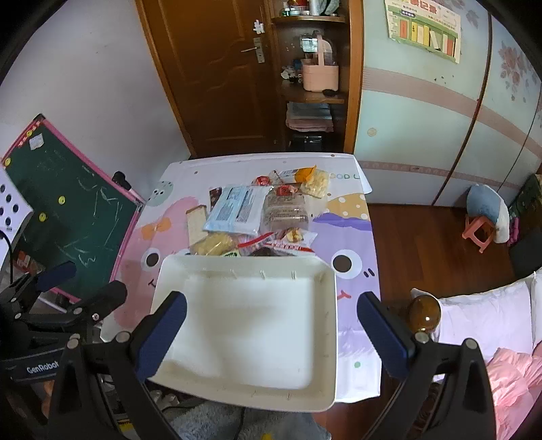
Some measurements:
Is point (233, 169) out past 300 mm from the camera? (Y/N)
Y
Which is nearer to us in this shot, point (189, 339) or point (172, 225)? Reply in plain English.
Point (189, 339) is closest.
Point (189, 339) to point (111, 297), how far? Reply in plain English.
Around 305 mm.
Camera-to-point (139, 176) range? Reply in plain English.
Looks like 1125 mm.
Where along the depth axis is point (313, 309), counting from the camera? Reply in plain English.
Roughly 363 mm.
